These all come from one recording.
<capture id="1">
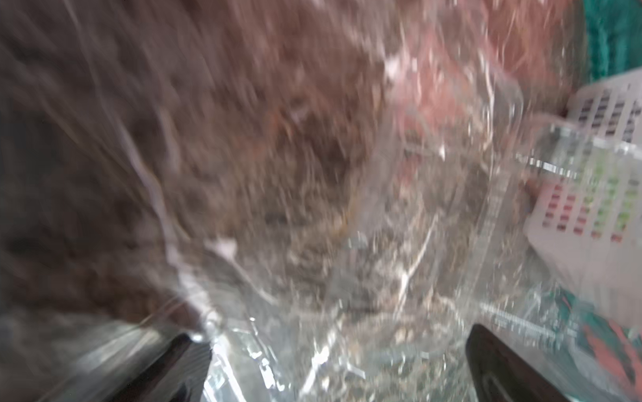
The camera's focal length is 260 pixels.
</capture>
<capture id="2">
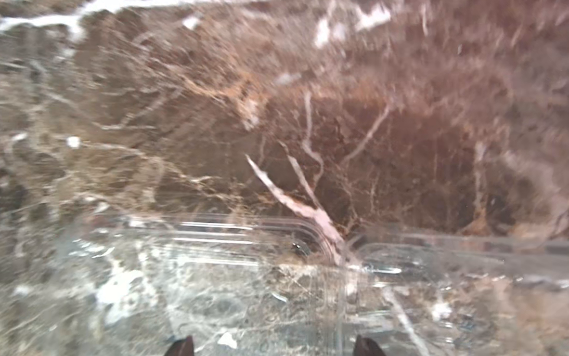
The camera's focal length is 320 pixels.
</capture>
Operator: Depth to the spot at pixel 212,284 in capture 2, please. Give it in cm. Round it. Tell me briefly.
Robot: I'd say 16 centimeters.
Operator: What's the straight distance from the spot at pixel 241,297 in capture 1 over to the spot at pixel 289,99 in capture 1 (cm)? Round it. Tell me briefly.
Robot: Close to 7 centimeters.
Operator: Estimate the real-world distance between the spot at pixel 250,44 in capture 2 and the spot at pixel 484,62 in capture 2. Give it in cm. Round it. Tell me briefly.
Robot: Just about 12 centimeters.
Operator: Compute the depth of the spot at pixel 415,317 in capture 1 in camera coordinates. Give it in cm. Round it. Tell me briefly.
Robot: Estimated at 19 centimeters.
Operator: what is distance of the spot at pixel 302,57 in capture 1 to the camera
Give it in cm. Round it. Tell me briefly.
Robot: Estimated at 10 centimeters.
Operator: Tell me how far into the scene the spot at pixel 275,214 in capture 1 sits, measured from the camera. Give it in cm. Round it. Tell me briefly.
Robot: It's roughly 11 centimeters from the lens.
